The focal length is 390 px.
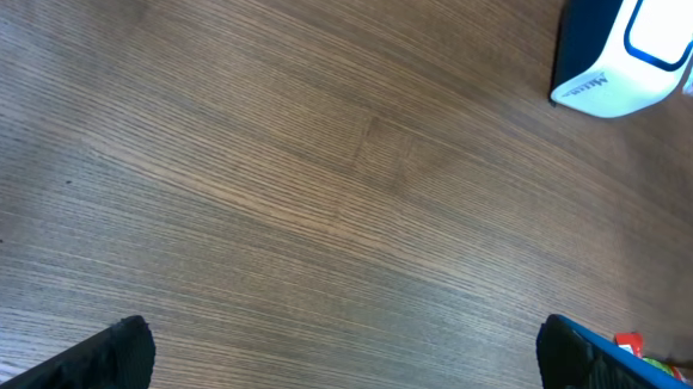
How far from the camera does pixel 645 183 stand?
0.394m

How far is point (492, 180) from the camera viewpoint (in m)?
0.328

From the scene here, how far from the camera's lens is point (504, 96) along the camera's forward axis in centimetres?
33.6

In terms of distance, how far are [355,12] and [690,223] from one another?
1.385 ft

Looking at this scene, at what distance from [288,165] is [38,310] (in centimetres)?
16.8

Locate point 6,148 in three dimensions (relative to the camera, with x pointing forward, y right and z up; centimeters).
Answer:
(21.6, -19.0, 2.6)

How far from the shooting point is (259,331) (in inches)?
10.13

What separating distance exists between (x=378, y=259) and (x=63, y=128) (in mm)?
217

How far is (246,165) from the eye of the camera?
26.0 centimetres

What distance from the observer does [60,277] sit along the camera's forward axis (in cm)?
22.1

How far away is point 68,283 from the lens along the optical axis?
22.2 cm

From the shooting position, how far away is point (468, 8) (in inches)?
12.88

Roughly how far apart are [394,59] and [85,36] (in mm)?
206

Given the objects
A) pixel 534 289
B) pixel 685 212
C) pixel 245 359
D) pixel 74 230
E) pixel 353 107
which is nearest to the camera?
pixel 74 230

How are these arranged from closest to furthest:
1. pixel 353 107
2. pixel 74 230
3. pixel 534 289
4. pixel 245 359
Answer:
pixel 74 230 < pixel 245 359 < pixel 353 107 < pixel 534 289

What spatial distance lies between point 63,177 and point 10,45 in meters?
0.078

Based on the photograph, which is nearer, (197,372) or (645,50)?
(197,372)

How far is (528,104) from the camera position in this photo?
13.56 inches

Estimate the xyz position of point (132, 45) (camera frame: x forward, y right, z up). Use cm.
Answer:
(24.0, -13.2, 9.2)

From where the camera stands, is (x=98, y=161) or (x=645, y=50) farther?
(x=645, y=50)

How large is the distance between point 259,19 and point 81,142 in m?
0.137

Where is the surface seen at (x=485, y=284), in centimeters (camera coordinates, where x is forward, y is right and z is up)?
(32.0, 11.6, -7.5)

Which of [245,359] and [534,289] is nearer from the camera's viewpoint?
[245,359]
